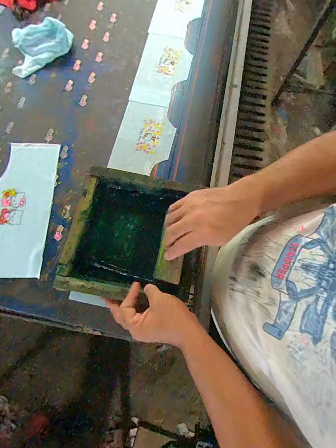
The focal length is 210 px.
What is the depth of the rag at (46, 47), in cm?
56.1
